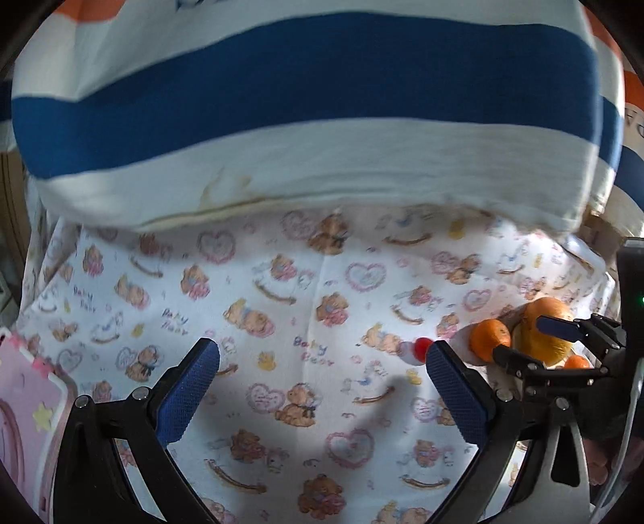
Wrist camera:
What's the camera's distance to the blue-and-white striped cushion at (302, 100) (millimeters)? A rough figure will do. Just the number.
96
Say the depth of point (374, 353). (in millimeters) A rough figure will do. Just the number.
216
Who's farther from the camera here, point (461, 202) or point (383, 390)?
point (383, 390)
